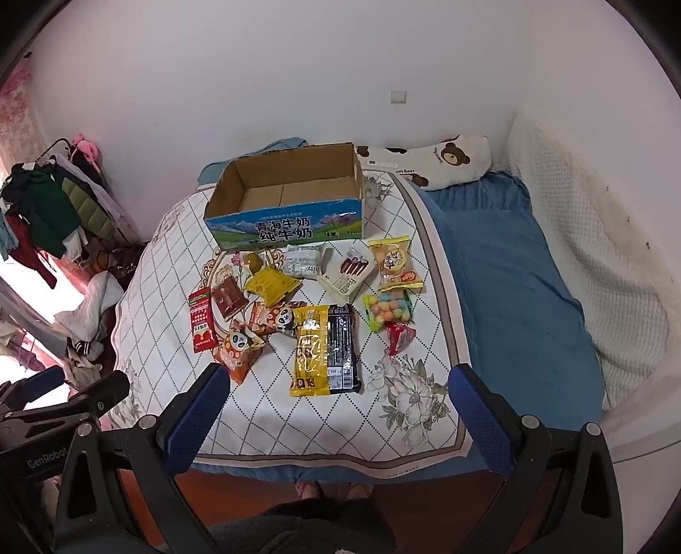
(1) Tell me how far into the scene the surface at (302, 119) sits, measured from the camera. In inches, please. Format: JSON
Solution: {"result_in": 47.2}
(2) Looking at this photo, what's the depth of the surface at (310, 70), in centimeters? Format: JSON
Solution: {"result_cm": 96.6}
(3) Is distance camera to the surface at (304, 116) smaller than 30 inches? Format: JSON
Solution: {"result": false}
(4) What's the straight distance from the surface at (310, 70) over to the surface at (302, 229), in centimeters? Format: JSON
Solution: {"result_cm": 106.0}
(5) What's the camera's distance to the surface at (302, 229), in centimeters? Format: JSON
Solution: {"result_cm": 52.0}
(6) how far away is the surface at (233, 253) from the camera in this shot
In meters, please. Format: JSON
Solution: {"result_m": 0.568}
